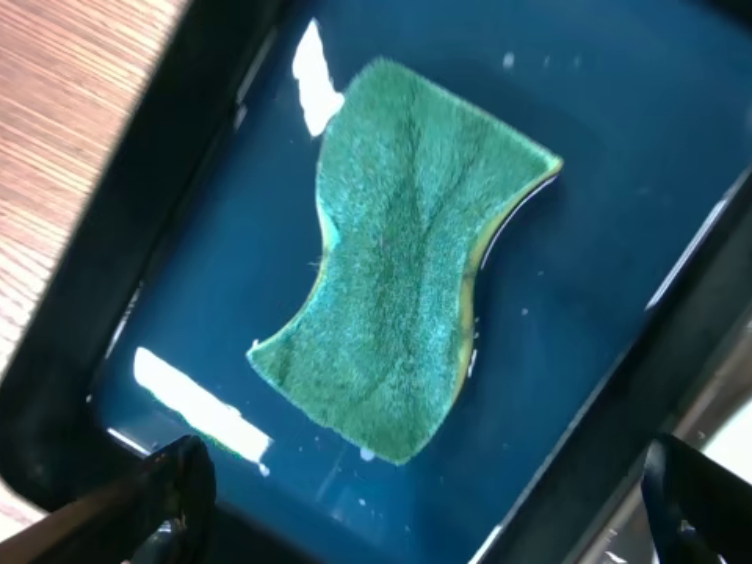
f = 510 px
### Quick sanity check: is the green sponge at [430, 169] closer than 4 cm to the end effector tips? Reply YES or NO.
NO

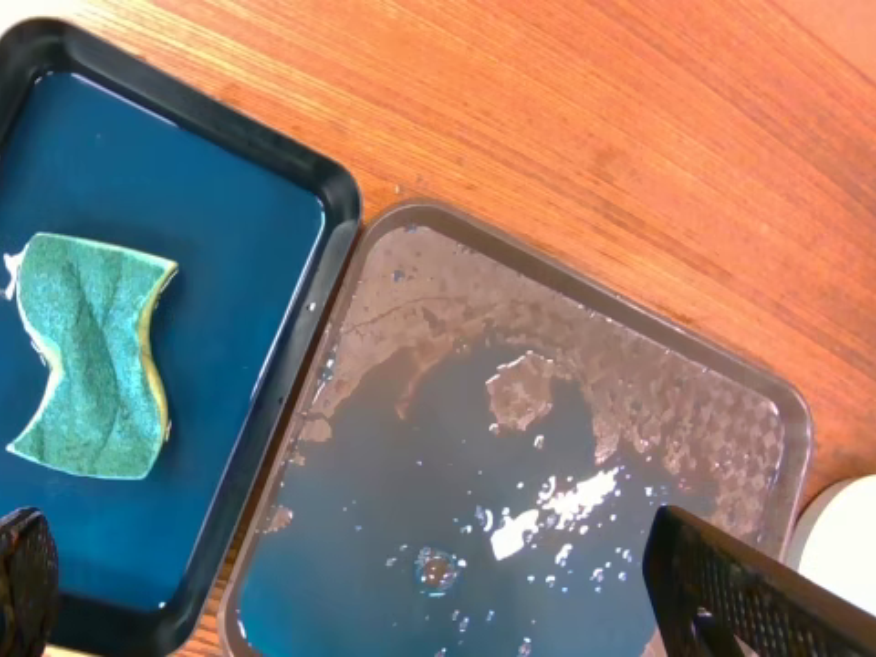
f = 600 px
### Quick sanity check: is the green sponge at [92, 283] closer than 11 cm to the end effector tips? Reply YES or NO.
NO

